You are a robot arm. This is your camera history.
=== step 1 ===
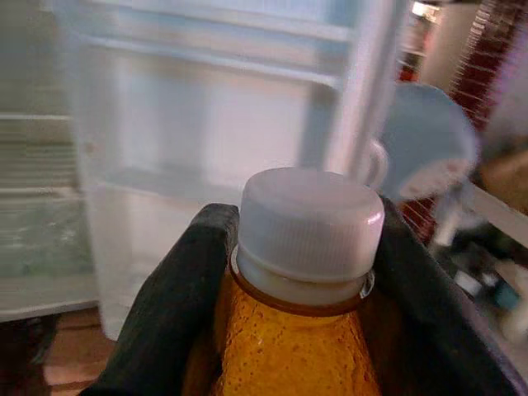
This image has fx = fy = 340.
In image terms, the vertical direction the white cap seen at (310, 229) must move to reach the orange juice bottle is down.
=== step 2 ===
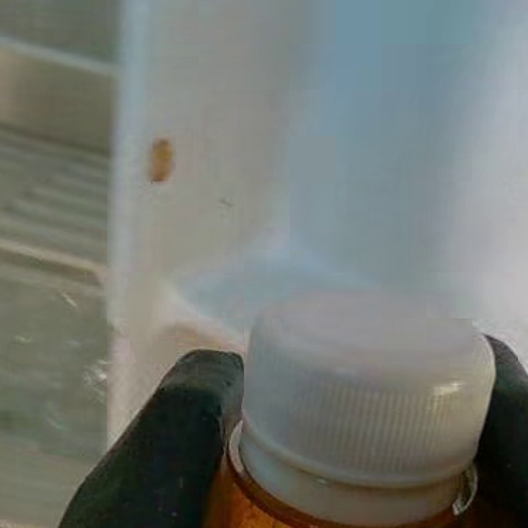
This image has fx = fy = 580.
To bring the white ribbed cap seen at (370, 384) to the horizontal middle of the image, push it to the left.
